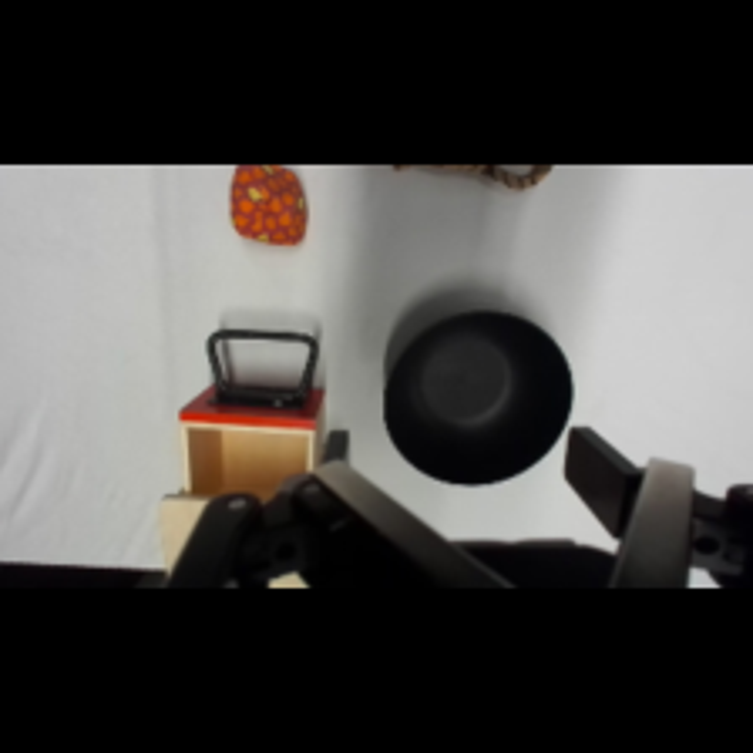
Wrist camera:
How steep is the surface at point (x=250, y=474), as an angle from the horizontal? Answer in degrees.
3 deg
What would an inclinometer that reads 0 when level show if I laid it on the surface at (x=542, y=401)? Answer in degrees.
61 deg
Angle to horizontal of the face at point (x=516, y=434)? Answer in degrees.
64 deg
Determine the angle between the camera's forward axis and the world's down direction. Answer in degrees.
18 deg
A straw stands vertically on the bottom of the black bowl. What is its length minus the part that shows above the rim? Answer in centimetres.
5.9cm
